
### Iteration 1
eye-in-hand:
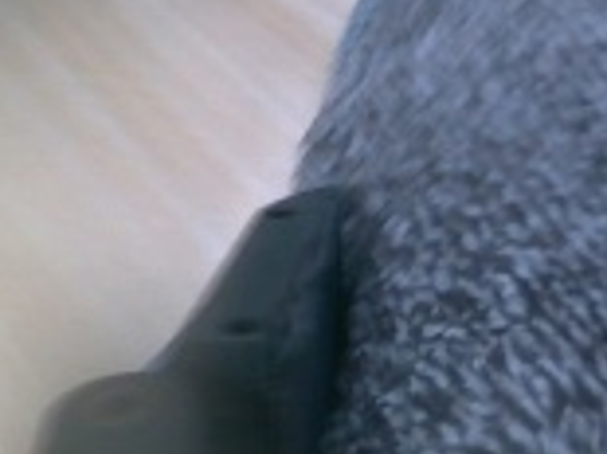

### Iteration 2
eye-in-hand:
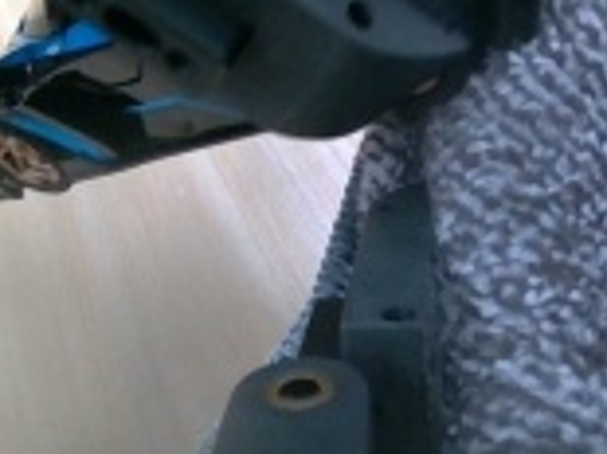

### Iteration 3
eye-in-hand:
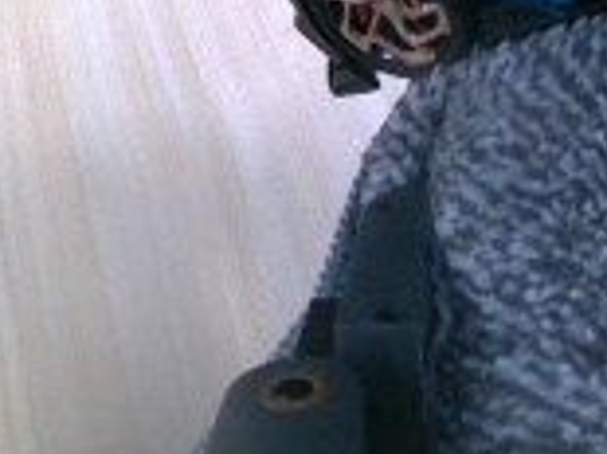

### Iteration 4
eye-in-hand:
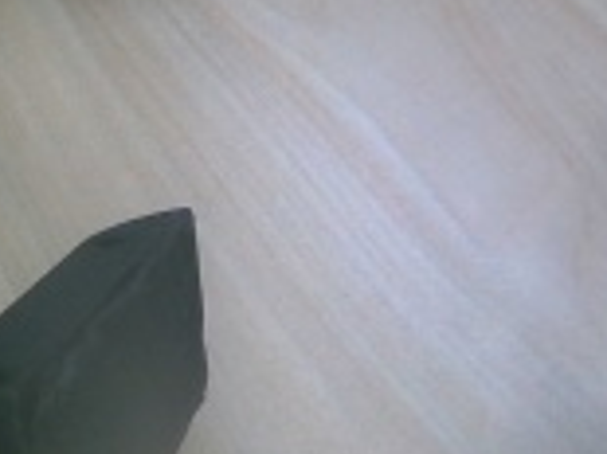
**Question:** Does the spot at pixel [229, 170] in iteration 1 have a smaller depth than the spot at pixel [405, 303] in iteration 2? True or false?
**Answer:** false

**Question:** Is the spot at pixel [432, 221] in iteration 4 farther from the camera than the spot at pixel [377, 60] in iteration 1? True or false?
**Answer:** true

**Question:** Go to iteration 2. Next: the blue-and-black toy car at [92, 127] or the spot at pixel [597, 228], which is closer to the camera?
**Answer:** the spot at pixel [597, 228]

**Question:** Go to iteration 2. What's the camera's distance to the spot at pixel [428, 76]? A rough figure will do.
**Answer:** 3 inches

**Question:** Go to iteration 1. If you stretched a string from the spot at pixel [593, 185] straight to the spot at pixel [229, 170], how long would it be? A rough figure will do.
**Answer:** 3 inches

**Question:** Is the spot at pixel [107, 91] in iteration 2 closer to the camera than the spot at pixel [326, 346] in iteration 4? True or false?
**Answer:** true

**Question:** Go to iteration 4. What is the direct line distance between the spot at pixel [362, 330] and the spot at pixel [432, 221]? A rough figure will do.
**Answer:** 1 inch

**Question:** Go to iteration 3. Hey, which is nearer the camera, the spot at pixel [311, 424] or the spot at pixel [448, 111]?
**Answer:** the spot at pixel [311, 424]

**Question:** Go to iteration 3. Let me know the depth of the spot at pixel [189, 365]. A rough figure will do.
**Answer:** 8 inches

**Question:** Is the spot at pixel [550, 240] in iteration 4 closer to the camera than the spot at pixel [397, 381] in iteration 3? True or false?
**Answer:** false

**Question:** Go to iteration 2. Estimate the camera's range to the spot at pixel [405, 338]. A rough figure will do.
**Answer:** 3 inches

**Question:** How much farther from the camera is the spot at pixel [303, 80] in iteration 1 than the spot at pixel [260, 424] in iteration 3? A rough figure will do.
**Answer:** 3 inches

